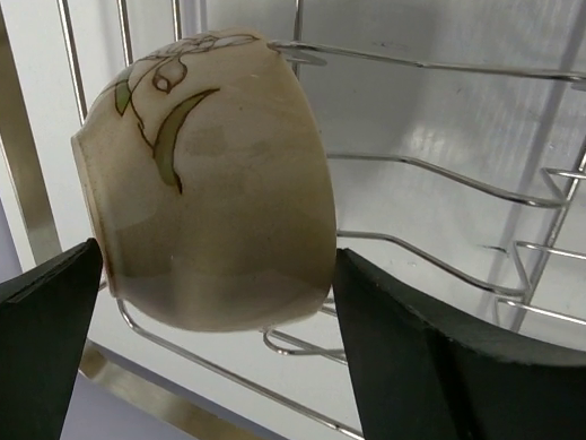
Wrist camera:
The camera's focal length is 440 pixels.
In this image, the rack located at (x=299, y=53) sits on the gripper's right.
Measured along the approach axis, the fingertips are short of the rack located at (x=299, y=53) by 108 mm.
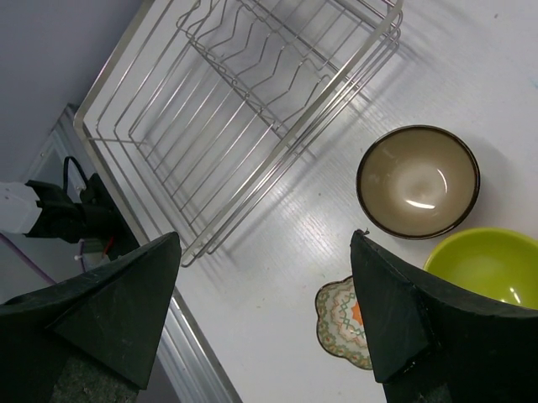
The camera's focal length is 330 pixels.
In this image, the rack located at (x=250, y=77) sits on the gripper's left.
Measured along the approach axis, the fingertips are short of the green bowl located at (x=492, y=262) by 68 mm.
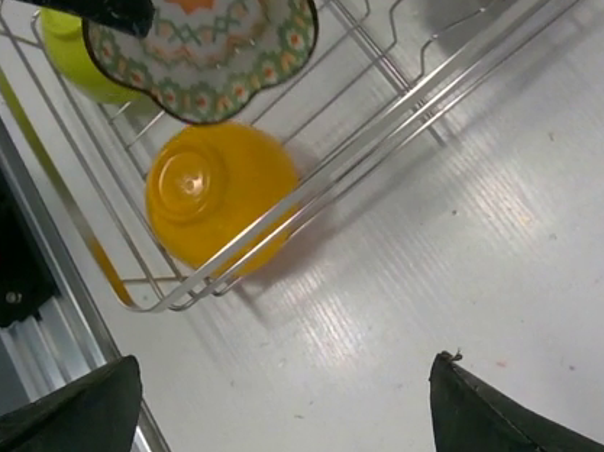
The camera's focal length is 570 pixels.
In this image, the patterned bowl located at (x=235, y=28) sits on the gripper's left.
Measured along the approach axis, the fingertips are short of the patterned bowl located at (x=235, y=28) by 179 mm.
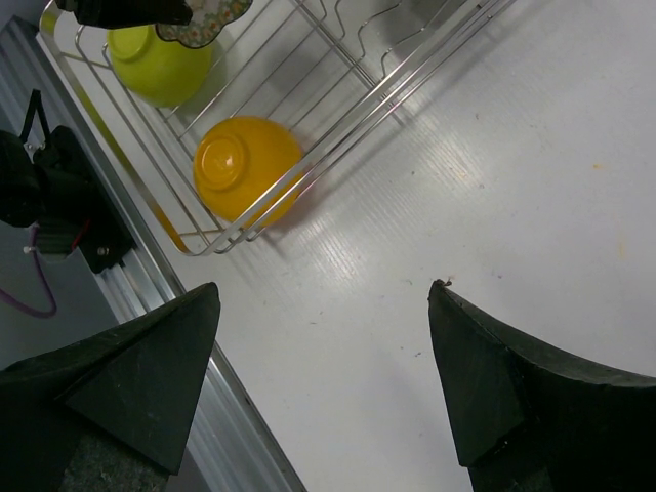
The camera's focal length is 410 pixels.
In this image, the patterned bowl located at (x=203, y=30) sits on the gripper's left.
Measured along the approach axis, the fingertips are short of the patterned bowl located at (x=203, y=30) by 285 mm.
